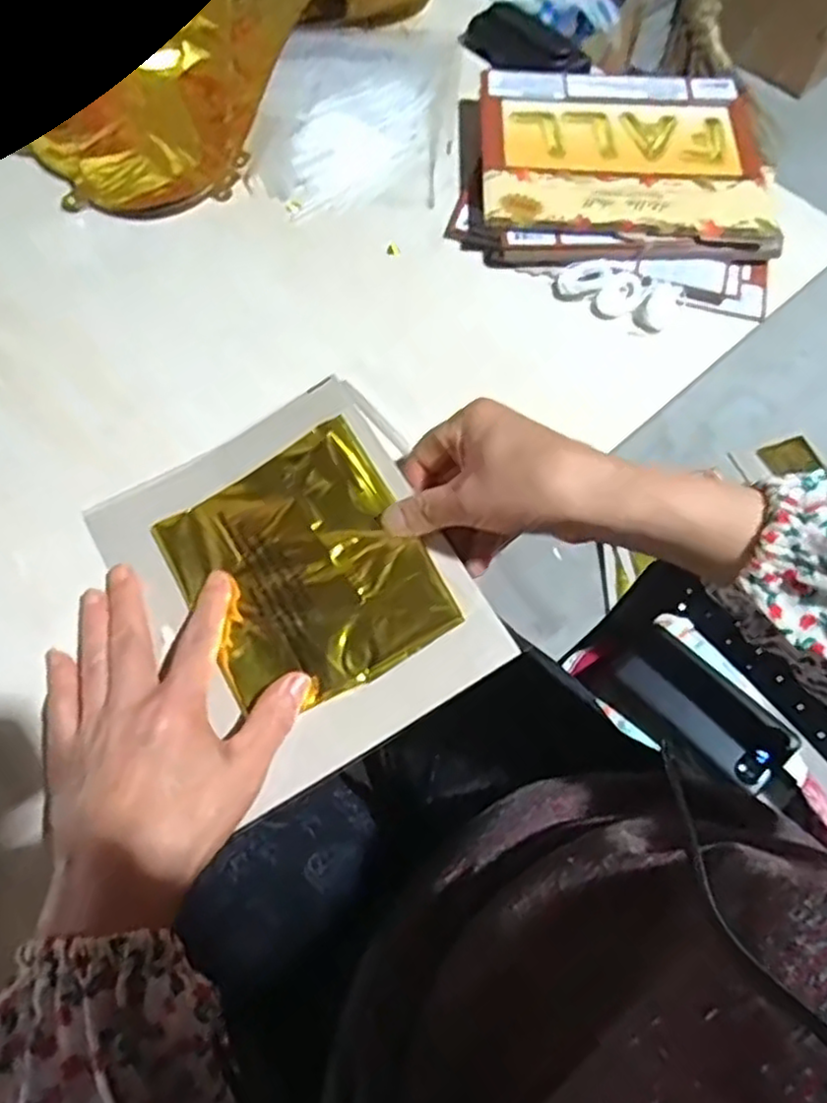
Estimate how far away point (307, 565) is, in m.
0.370
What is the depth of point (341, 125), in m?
0.509
